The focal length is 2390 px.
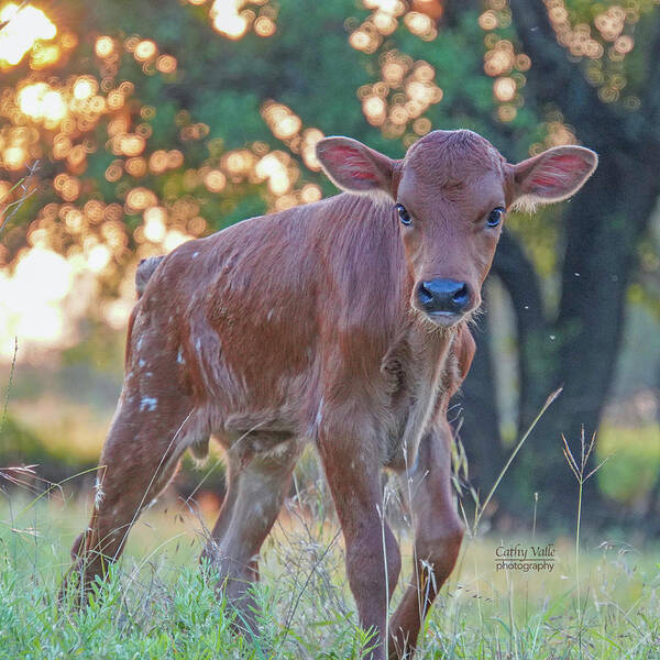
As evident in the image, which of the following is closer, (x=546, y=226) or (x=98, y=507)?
(x=98, y=507)

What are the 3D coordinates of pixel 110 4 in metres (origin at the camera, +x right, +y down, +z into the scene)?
(-2.37, -3.51, 25.83)

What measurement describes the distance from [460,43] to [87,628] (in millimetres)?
17927

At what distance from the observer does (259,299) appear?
1087 cm

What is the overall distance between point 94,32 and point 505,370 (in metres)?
42.4

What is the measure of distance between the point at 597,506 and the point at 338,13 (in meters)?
7.89

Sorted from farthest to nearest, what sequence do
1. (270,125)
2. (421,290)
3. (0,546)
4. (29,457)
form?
(29,457), (270,125), (0,546), (421,290)

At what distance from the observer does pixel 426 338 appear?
9555 mm

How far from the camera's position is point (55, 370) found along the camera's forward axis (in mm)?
74312

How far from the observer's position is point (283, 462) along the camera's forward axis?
11516 millimetres

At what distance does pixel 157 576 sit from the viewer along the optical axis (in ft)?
28.9

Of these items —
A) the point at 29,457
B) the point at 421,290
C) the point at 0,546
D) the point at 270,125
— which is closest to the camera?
the point at 421,290

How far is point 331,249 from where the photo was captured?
10.2 metres

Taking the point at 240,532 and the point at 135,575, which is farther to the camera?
the point at 240,532

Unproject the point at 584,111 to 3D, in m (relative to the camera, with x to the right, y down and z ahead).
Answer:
(2.80, -2.40, 26.25)

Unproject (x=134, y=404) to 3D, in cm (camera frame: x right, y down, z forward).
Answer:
(-91, 34, 1110)

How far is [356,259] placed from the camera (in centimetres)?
994

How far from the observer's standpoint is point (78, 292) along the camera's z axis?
34.2 meters

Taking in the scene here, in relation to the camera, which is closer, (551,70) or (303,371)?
(303,371)

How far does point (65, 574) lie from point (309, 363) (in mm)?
1542

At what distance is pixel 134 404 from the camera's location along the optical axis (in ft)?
36.4

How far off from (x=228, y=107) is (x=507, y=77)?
335cm

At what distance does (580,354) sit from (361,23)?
517 cm
